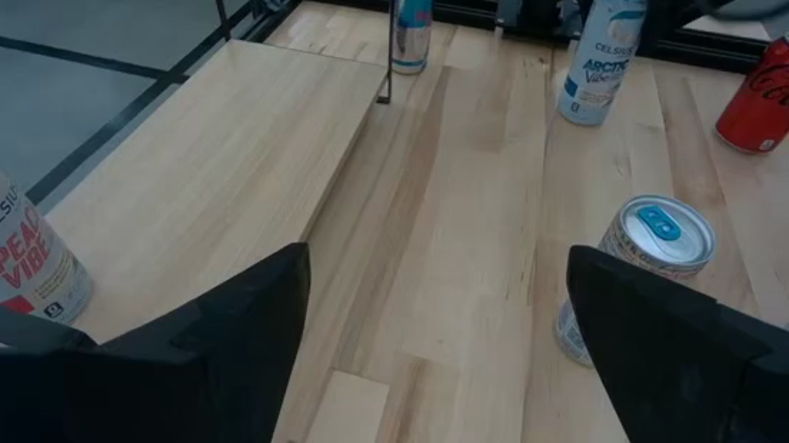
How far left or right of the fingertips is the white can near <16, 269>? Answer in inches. 9.0 left
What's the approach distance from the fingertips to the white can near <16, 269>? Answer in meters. 0.127
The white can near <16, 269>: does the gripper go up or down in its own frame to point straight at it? down
